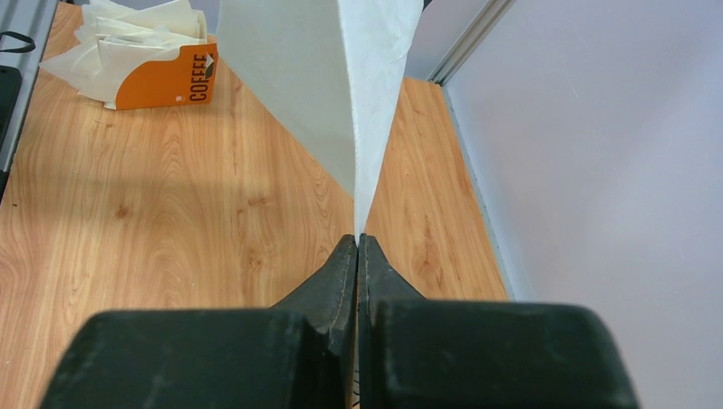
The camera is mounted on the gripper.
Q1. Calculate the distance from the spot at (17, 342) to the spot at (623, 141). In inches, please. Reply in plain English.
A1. Measured in 3D, the distance from the spot at (17, 342) to the spot at (623, 141) is 30.0 in.

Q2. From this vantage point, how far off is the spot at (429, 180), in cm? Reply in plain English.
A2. Along the camera's viewing axis, the spot at (429, 180) is 69.2 cm out.

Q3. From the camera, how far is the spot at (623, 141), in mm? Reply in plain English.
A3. The range from the camera to the spot at (623, 141) is 511 mm.

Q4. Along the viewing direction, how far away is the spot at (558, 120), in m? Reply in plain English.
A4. Along the camera's viewing axis, the spot at (558, 120) is 0.605 m out.

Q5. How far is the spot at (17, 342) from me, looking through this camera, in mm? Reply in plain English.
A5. The camera is separated from the spot at (17, 342) by 358 mm.

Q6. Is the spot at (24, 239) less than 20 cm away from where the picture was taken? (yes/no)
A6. No

